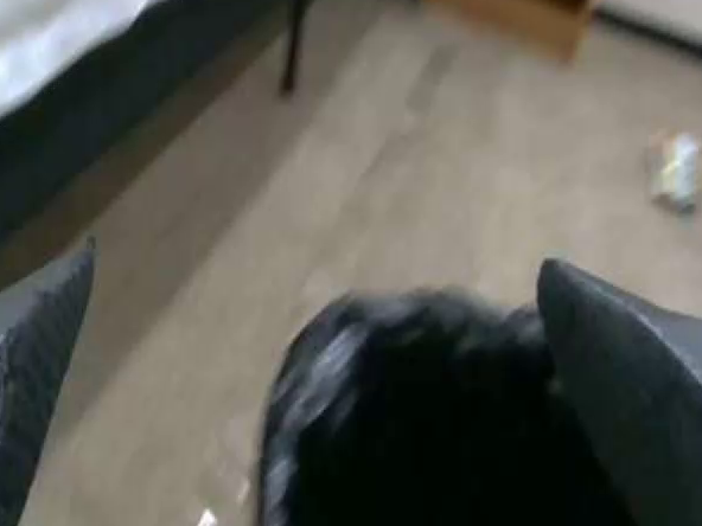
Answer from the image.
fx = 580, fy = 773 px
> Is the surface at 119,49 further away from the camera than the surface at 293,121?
No
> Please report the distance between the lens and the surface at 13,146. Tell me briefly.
It's roughly 0.371 m from the lens.
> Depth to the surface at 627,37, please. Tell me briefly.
It's about 1.802 m away.
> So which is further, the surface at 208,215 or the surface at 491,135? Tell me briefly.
The surface at 491,135, it's more distant.
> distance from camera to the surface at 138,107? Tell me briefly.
Its depth is about 0.526 m.
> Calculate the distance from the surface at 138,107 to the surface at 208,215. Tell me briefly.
The distance is about 0.284 m.
